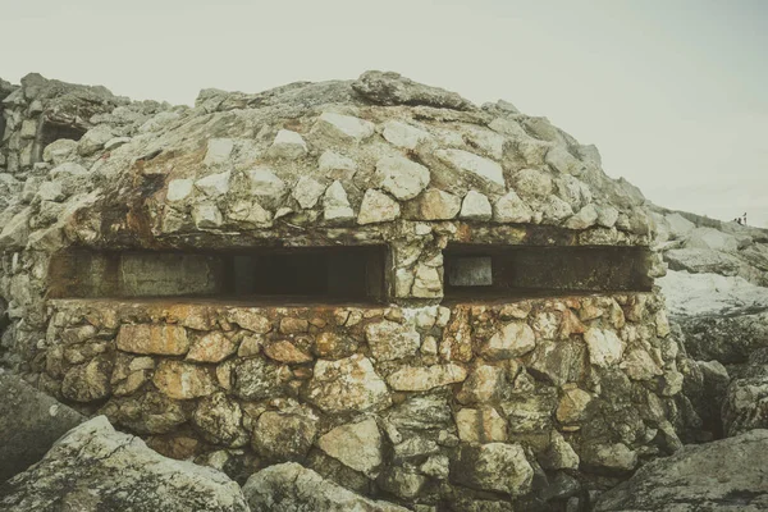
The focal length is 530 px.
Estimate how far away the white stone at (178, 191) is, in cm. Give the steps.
Endpoints: (166, 190), (192, 190)
True span ≈ 14.2 cm
Apparent span = 192 - 166 = 26 px
Depth = focal length · true span / apparent span = 530 · 14.2 / 26 = 289.5 cm
